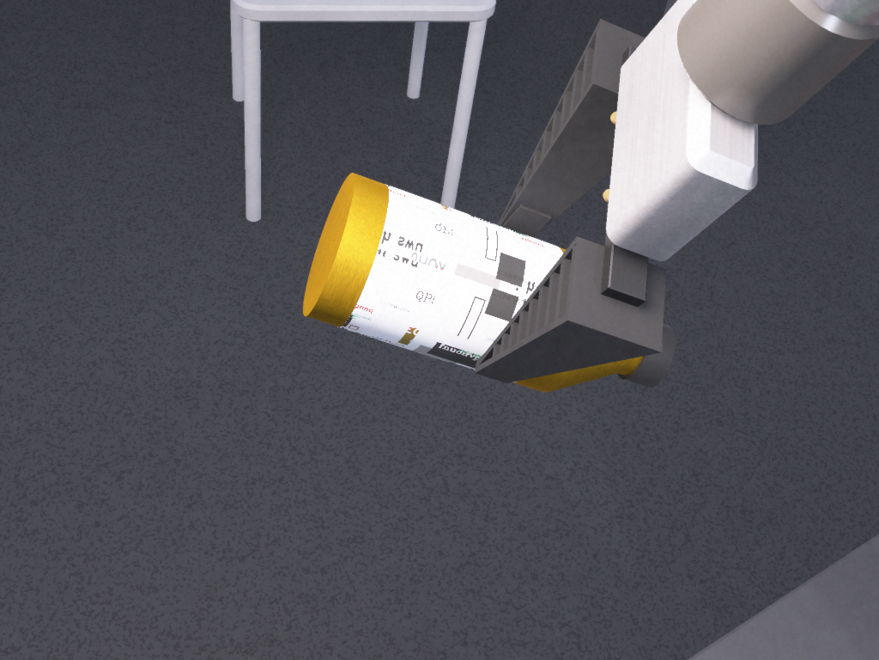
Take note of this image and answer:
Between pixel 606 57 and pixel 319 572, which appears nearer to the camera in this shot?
pixel 606 57

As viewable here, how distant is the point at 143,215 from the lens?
1981 millimetres

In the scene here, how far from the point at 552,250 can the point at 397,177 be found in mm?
1719

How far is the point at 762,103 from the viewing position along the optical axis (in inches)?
11.85

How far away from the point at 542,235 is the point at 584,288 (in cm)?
175.1

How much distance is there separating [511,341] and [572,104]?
0.095 m

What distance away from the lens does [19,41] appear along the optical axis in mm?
2298

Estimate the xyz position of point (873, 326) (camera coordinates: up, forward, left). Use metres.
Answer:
(0.007, 2.021, -0.831)

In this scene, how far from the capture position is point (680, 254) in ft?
6.861

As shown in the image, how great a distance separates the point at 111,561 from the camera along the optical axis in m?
1.499

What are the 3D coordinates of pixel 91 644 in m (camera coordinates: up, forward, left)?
(-0.422, 1.415, 0.467)

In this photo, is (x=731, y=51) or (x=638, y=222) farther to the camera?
(x=638, y=222)

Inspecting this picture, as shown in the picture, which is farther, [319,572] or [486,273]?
[319,572]

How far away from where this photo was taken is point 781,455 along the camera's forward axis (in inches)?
70.01

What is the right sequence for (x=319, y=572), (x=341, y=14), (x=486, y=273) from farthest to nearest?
1. (x=341, y=14)
2. (x=319, y=572)
3. (x=486, y=273)

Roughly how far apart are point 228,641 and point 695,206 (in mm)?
1268

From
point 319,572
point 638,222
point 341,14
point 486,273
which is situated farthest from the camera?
point 341,14

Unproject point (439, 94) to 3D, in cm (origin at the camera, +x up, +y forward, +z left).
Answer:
(52.6, 235.7, 0.1)

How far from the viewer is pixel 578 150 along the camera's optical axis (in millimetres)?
419

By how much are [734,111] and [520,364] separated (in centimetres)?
14.0

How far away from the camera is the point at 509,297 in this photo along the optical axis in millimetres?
433

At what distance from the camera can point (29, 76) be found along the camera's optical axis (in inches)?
87.45

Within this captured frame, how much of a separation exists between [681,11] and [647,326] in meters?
0.103
